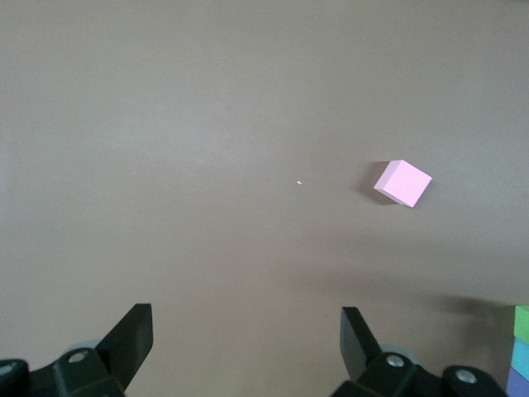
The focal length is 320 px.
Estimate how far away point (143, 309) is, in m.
0.147
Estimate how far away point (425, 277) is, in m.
0.616
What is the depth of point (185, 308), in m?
0.651
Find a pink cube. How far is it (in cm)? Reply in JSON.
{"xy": [402, 183], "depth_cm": 54.1}
